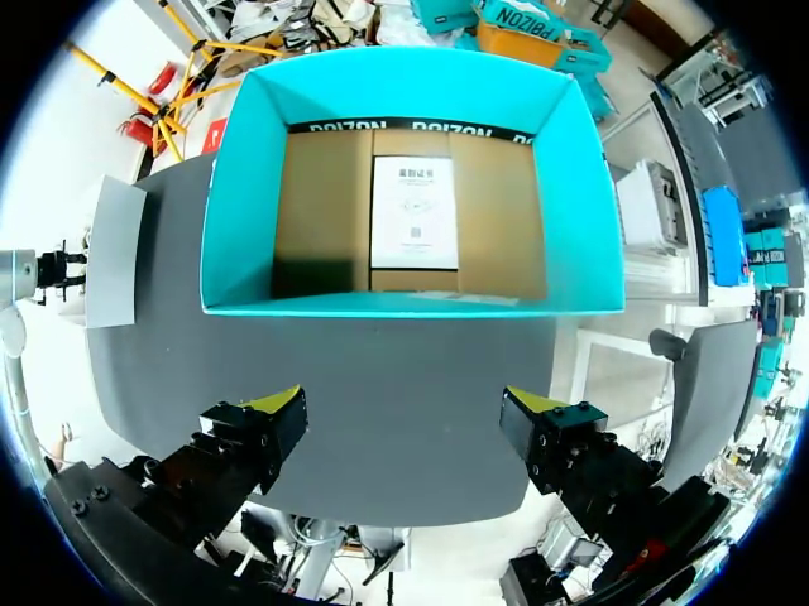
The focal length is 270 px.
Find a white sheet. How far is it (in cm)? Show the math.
Location: (415, 213)
Edge pixels: (372, 213), (455, 213)
Apparent size = 455 - 372 = 83 px
Physical size ≈ 11.3 cm
Distance from the camera = focal length × physical size / apparent size = 270 × 11.3 / 83 = 36.8 cm
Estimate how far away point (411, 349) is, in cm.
35.0
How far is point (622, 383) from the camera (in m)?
0.487
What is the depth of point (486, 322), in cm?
35.0
